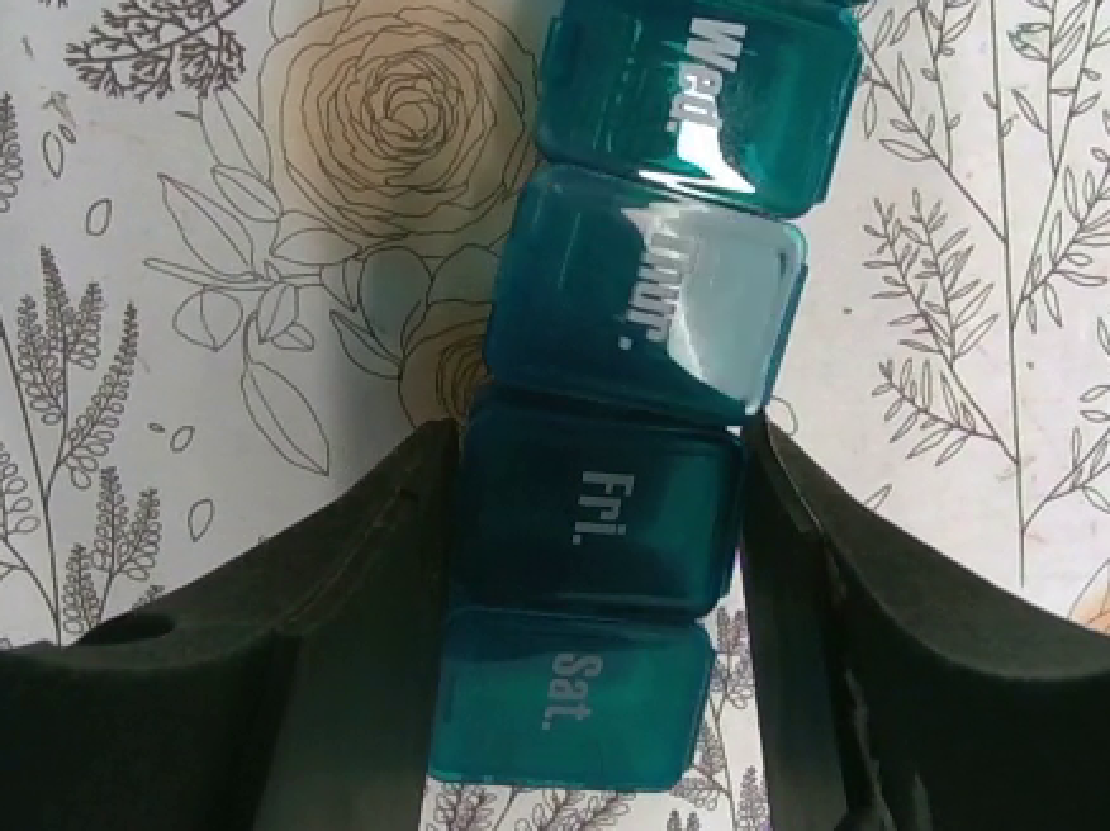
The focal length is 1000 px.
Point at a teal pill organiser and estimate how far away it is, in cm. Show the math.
Position in the image: (700, 82)
Edge pixels: (548, 39), (844, 119)
Span in the image = √((844 − 548)² + (119 − 39)²) = 307 px
Physical span ≈ 4.0 cm
Depth = focal length × physical span / span in the image = 1000 × 4.0 / 307 = 13.0 cm
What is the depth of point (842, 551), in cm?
9.4
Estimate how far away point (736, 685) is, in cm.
17.5
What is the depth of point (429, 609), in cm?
11.8
